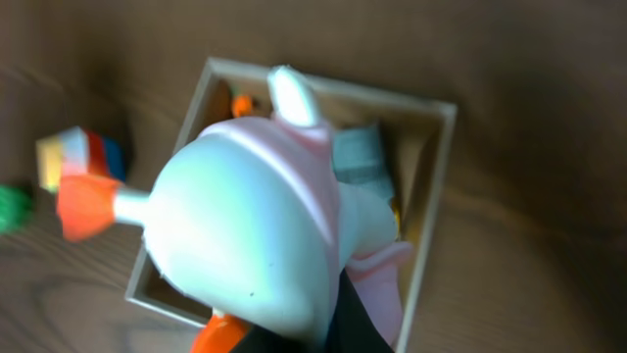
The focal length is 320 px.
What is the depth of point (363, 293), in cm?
10.2
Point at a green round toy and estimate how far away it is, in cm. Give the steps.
Position in the image: (16, 204)
Edges: (15, 188), (15, 228)
Size in pixels = 228 − 188 = 40 px
True size ≈ 4.4 cm
Depth = focal length × true size ÷ size in pixels = 320 × 4.4 ÷ 40 = 35.2 cm
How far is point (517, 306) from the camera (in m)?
0.28
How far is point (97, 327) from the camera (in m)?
0.32
